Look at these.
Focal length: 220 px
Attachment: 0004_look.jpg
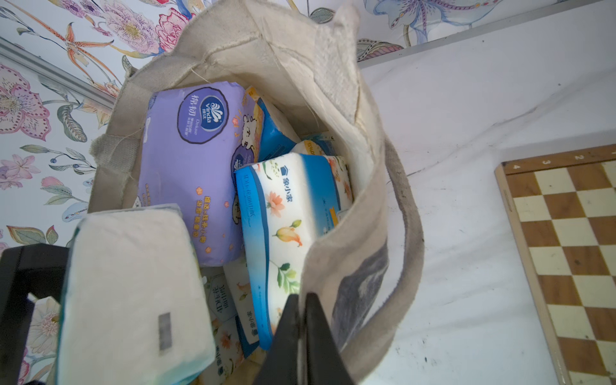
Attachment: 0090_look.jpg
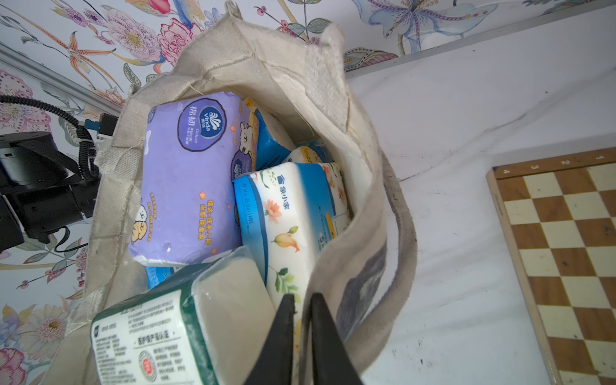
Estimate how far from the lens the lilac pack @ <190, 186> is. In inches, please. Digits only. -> 6.6
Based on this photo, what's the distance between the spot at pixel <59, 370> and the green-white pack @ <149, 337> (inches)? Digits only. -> 5.6
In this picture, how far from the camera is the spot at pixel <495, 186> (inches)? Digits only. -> 10.6
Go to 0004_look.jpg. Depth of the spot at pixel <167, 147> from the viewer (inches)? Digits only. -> 6.5
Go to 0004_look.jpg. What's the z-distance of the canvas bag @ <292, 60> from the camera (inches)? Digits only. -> 5.6
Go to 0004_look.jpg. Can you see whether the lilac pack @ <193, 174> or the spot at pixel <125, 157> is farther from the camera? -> spot at pixel <125, 157>
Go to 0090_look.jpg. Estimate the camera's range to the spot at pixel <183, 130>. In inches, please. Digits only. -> 7.0
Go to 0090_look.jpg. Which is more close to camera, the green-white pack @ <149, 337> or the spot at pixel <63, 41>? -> green-white pack @ <149, 337>
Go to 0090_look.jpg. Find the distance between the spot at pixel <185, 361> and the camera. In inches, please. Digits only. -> 4.3
